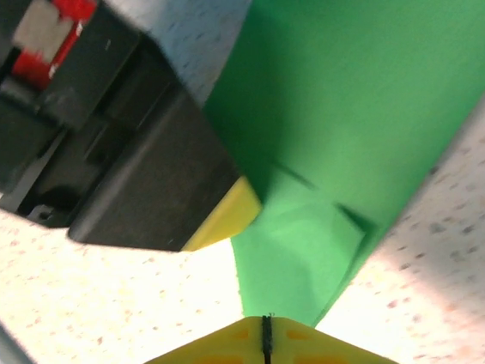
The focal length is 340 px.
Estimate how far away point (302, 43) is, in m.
0.14
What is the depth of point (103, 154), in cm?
9.7
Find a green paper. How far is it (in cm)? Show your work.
Location: (348, 94)
Edges: (234, 49), (422, 180)
Size in the image = √((422 - 234)² + (180 - 49)²) = 229 px
True size ≈ 9.6 cm
Depth = focal length · true size / size in the image = 340 · 9.6 / 229 = 14.3 cm
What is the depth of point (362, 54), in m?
0.13
